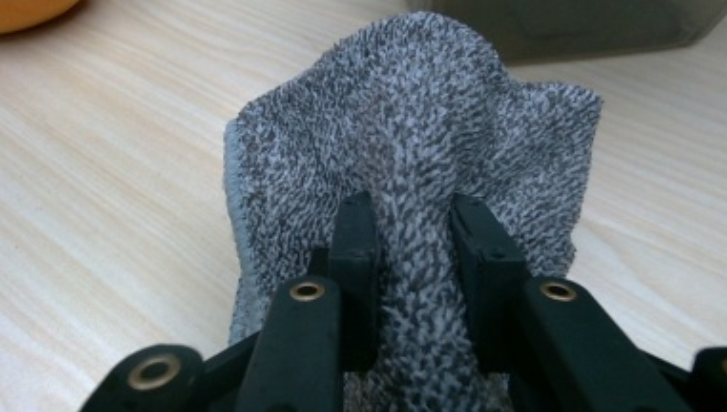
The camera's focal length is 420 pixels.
Work out how much farther the surface at 584,235 lies from the camera than the grey terry cloth at 418,132 does.
=> Around 10 centimetres.
Work out how much farther the surface at 220,109 lies from the camera than the surface at 109,258 does.
=> Around 5 centimetres.
Work out how much farther the surface at 539,113 lies from the camera than the surface at 353,353 does.
=> Around 5 centimetres.
